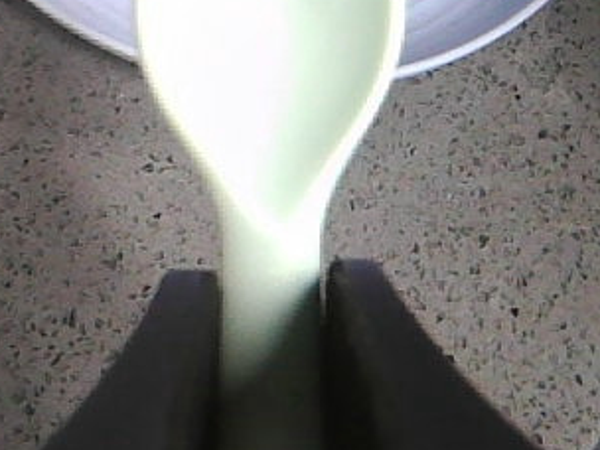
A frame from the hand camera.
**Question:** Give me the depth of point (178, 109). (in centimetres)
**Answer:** 12.6 centimetres or so.

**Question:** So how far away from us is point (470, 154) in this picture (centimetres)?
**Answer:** Close to 29.3 centimetres.

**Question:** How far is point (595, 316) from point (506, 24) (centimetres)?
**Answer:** I get 8.5 centimetres.

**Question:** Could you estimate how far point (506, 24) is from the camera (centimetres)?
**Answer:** The camera is 27.2 centimetres from point (506, 24).

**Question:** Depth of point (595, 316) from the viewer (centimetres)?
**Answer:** 28.2 centimetres from the camera.

